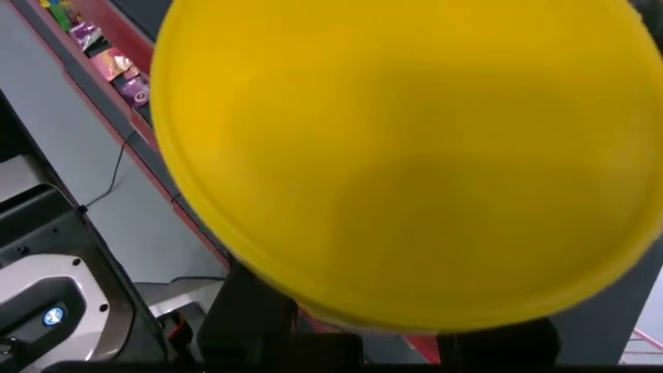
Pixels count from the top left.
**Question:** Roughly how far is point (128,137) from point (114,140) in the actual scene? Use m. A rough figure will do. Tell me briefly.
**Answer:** Looks like 0.1 metres.

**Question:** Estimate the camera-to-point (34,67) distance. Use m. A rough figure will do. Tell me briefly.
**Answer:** I'd estimate 1.4 metres.

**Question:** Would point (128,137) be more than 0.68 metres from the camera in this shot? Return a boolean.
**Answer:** true

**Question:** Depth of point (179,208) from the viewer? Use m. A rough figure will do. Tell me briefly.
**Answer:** Point (179,208) sits about 1.2 metres away.

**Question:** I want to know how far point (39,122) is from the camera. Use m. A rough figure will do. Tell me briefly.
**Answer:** Roughly 1.3 metres from the viewpoint.

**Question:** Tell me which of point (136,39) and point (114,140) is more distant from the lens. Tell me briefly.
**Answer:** Point (114,140) is more distant.

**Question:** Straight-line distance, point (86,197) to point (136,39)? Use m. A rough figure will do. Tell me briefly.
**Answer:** 1.1 metres or so.

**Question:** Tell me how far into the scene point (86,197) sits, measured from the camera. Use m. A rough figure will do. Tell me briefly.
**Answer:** Roughly 1.2 metres.

